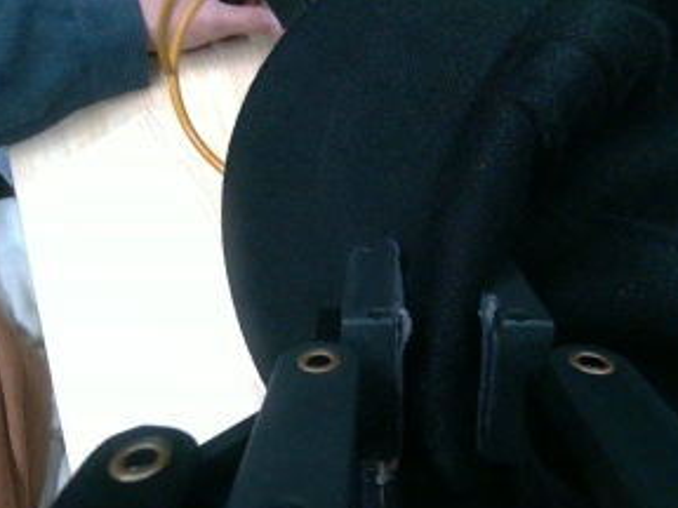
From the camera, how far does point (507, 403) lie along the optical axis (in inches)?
3.11

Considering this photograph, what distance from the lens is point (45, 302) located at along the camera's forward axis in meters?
0.392

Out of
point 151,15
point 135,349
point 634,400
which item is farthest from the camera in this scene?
point 151,15

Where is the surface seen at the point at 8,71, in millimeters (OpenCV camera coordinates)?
(-232, -129, 377)

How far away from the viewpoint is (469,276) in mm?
86

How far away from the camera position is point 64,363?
378mm

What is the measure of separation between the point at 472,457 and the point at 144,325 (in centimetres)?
34.5

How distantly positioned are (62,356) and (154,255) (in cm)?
9.6

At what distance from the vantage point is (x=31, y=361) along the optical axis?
411 millimetres

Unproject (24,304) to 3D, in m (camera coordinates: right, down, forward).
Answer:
(-0.249, 0.040, 0.422)

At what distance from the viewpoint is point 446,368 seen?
0.275 feet

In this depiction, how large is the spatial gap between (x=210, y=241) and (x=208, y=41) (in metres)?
0.170

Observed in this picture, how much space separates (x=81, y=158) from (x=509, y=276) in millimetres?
422

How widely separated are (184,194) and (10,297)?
0.531ft

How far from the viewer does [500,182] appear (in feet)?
0.287

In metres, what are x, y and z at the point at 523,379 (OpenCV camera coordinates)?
(0.029, 0.019, 0.077)

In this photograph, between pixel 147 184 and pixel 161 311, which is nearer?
pixel 161 311

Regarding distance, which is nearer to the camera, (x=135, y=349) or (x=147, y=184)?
(x=135, y=349)

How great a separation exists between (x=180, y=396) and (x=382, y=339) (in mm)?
328

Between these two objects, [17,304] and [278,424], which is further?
[17,304]

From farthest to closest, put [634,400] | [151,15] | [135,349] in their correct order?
[151,15], [135,349], [634,400]

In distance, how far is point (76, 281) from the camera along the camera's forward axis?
397 mm

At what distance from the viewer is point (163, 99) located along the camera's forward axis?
443 mm
